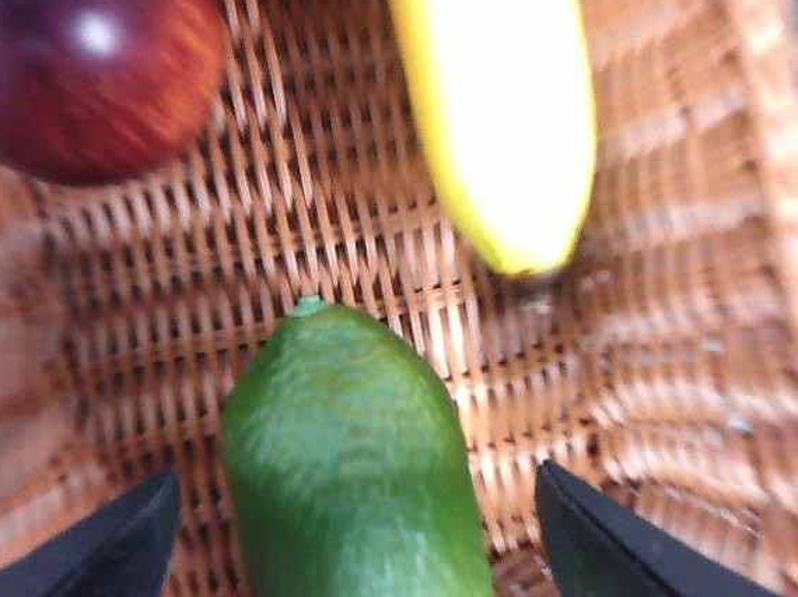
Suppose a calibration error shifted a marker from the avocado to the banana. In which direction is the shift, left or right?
Right.
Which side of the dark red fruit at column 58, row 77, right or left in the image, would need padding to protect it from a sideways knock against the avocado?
Right.
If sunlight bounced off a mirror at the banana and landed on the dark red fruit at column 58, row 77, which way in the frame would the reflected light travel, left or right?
Left.
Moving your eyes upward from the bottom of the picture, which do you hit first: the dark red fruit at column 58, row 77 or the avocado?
The avocado.
